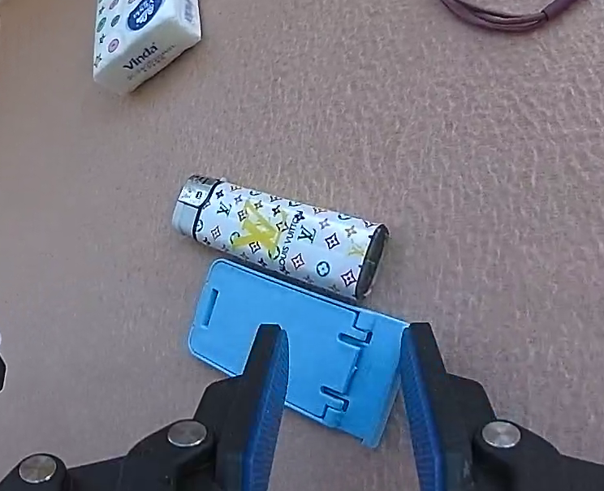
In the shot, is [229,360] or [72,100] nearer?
[229,360]

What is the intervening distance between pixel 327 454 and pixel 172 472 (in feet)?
0.260

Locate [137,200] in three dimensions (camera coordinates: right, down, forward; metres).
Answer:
(-0.073, -0.019, 0.213)

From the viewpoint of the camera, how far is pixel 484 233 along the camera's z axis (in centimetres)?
13.1

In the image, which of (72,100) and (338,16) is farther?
(72,100)

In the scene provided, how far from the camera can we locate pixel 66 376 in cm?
21.9

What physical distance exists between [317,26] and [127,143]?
107 millimetres

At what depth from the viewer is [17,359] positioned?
24.9cm

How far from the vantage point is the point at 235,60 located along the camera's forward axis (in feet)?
0.654

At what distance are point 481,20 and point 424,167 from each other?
5.3 centimetres

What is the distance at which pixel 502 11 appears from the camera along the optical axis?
14.0cm

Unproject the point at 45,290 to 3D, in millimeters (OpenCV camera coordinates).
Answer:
(-137, 26, 243)

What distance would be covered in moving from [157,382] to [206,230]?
2.54 inches

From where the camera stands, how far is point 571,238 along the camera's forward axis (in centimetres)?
11.8

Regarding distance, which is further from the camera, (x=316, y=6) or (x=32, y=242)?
(x=32, y=242)

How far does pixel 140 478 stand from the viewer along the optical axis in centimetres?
7.1

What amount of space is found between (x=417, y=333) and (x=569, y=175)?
0.060 m

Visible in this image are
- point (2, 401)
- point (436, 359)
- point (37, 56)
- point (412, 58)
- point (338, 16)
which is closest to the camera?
point (436, 359)

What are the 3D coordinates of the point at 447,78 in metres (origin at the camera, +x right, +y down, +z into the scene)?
(0.045, -0.052, 0.146)

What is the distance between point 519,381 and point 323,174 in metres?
0.089

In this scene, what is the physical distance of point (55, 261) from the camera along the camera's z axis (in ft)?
0.793

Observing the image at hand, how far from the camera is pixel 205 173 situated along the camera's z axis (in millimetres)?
193

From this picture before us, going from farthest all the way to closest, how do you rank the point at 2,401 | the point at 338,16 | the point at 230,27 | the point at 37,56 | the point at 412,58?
the point at 37,56, the point at 2,401, the point at 230,27, the point at 338,16, the point at 412,58
